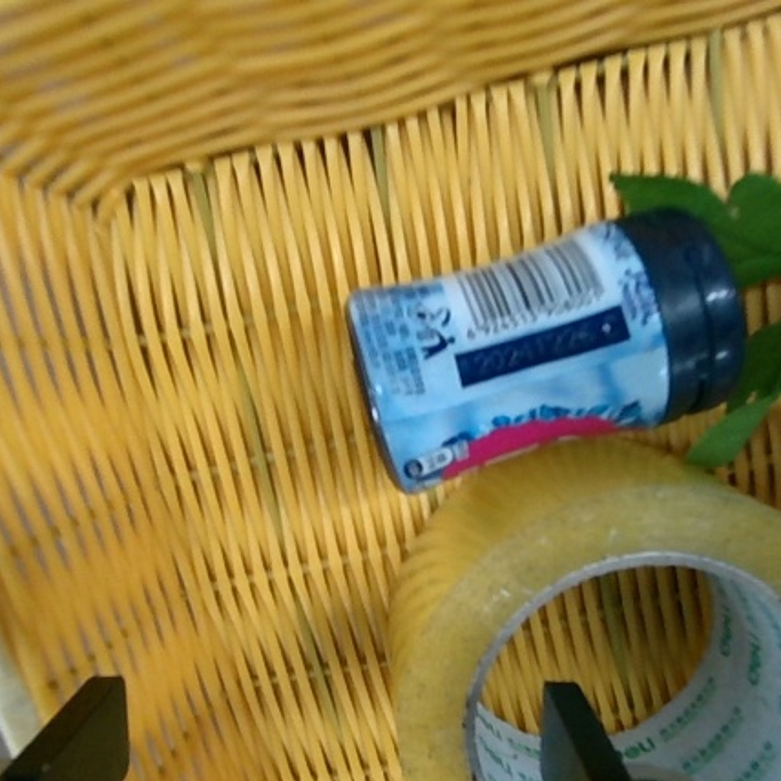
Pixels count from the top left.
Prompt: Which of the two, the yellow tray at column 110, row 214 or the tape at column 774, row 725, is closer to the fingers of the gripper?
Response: Pretty sure it's the tape.

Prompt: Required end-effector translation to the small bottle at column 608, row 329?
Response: I'd say 5.5 centimetres right, 8.4 centimetres up and 1.4 centimetres back.

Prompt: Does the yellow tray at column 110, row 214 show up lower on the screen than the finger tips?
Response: No.

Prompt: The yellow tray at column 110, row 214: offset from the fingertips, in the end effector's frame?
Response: In the end effector's own frame, reaching the yellow tray at column 110, row 214 takes a move of 5.9 centimetres left, 11.5 centimetres up and 2.8 centimetres forward.

